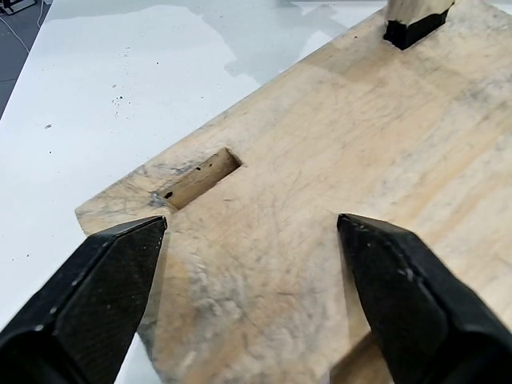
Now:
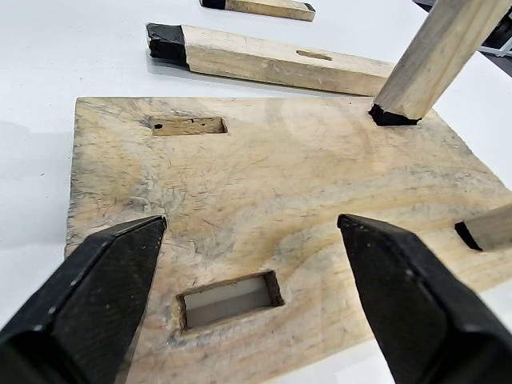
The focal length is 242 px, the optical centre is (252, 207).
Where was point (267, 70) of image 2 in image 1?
out of view
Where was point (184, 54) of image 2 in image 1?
out of view
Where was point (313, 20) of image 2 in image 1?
out of view
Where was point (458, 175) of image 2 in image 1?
out of view
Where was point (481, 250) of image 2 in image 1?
out of view
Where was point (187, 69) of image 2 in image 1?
out of view
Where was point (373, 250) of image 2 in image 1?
on the gripper
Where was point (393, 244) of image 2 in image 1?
on the gripper
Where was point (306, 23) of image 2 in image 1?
out of view
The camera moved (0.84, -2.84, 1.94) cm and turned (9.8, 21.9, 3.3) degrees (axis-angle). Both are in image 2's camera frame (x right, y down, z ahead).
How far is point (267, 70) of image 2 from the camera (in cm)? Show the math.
Match in image 1: out of view, so can't triangulate
Estimated depth: about 19.0 cm
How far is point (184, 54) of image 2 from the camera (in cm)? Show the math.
Match in image 1: out of view, so can't triangulate
Estimated depth: about 17.6 cm
